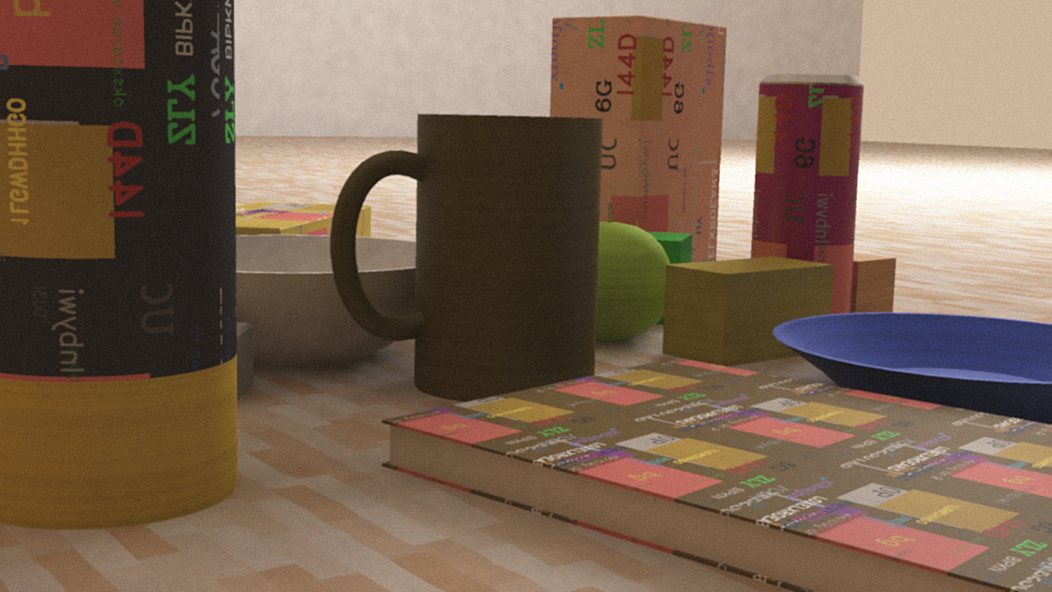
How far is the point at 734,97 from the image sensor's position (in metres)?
5.57

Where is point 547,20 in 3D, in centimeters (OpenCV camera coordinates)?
(8.3, -105.3, 494.6)

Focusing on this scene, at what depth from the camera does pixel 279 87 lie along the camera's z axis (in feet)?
14.24

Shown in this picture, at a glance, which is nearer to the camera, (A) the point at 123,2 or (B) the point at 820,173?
(A) the point at 123,2

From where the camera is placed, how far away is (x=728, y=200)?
1709 millimetres

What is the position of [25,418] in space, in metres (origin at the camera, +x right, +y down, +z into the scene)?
(-0.132, 0.032, 0.341)

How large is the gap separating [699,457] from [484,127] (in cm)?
17.1

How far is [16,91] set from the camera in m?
0.33

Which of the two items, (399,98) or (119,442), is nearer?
(119,442)

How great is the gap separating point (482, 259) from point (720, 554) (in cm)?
19.6

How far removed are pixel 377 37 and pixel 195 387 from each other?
169.19 inches

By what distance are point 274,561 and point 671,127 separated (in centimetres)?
49.4

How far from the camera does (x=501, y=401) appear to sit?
439mm

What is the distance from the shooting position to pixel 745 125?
5633 millimetres

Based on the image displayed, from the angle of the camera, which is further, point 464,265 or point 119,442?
point 464,265

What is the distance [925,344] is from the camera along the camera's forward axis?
0.59 m

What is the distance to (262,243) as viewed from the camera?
2.161 feet
